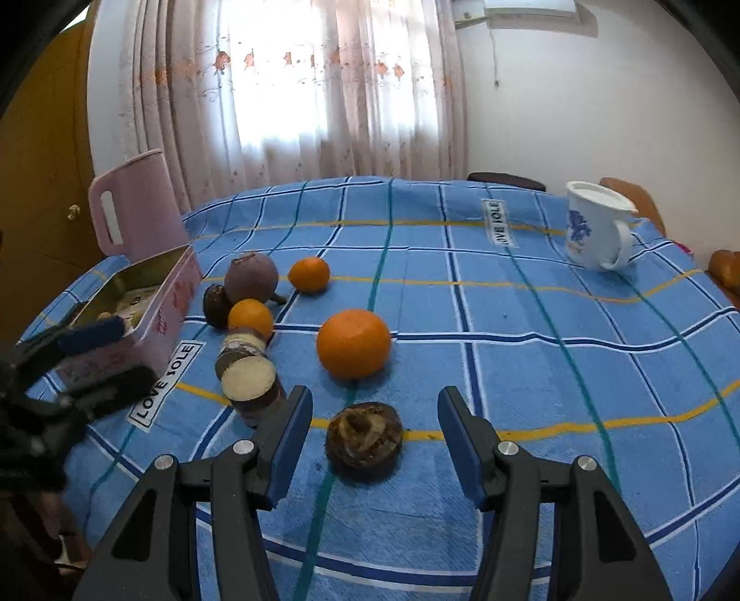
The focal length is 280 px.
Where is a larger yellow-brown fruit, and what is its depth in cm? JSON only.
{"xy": [353, 341], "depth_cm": 16.4}
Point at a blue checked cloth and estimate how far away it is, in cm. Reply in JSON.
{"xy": [556, 368], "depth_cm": 16.1}
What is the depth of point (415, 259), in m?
0.307
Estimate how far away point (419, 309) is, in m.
0.231
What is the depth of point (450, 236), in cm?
35.7
